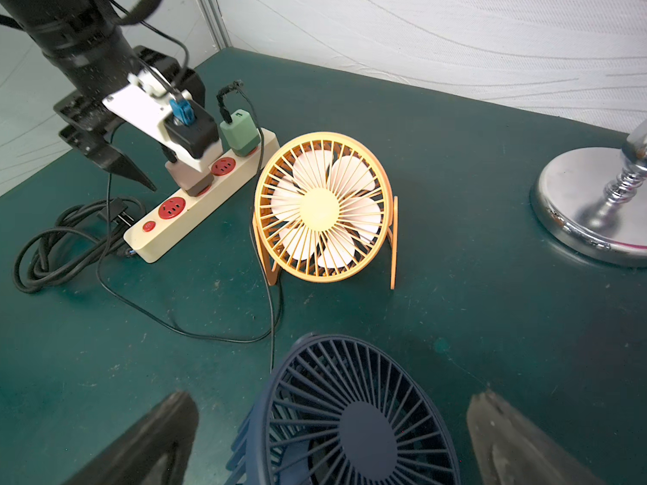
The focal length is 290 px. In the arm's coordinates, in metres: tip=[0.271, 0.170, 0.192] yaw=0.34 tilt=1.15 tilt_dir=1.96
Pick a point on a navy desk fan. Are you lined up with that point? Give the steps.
Navy desk fan: pixel (364, 431)
Spot straight below the gripper: (343, 444)
Gap right in the image ≈ 0.012 m
Gap up in the image ≈ 0.007 m
Image right, in the arm's axes = (cos(yaw), sin(yaw)) = (cos(0.34), sin(0.34)) = (0.943, 0.333)
Image up, in the arm's axes = (-sin(yaw), cos(yaw)) = (-0.333, 0.943)
Move = gap right × image right + gap up × image up = 0.012 × (0.943, 0.333) + 0.007 × (-0.333, 0.943) = (0.009, 0.011) m
Target = tip + move = (0.271, 0.170) + (0.009, 0.011) = (0.280, 0.181) m
Distance to move = √(0.009² + 0.011²) = 0.014 m
Lined up (within 0.02 m)? 0.014 < 0.02, so yes
